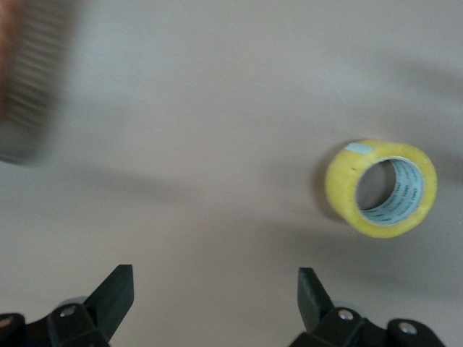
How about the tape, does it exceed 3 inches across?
Yes.
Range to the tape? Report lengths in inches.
13.1 inches.
